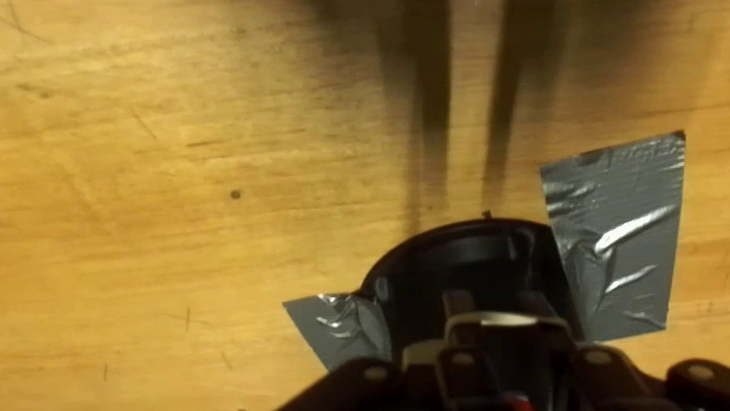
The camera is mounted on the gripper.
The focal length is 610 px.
> The point at (x=137, y=192) is further than the point at (x=539, y=51) by how much in cm?
4.1
> Say the depth of the point at (x=358, y=183). [cm]
22.2
> closer to camera: the point at (x=729, y=256) or the point at (x=649, y=102)?
point at (x=649, y=102)
> Compute the norm of the vector from the point at (x=201, y=119) to the point at (x=358, y=183). [cm]
5.8
